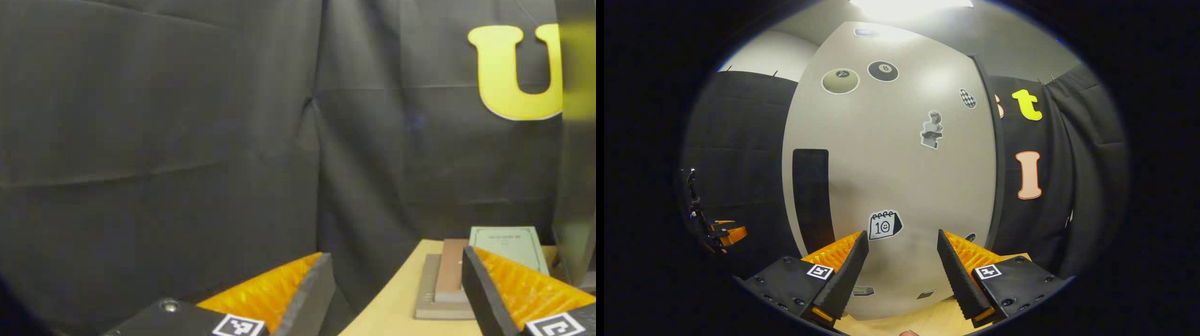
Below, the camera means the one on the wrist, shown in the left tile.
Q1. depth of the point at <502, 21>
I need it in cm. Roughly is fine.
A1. approx. 67 centimeters

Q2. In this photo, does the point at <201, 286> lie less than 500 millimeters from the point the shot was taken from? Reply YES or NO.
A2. NO

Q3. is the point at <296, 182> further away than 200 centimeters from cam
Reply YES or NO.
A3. NO

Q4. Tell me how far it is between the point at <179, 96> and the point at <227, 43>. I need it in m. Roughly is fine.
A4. approx. 0.22 meters

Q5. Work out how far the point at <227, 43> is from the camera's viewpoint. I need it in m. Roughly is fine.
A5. approx. 0.79 meters

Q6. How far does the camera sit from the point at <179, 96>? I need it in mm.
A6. approx. 729 millimeters

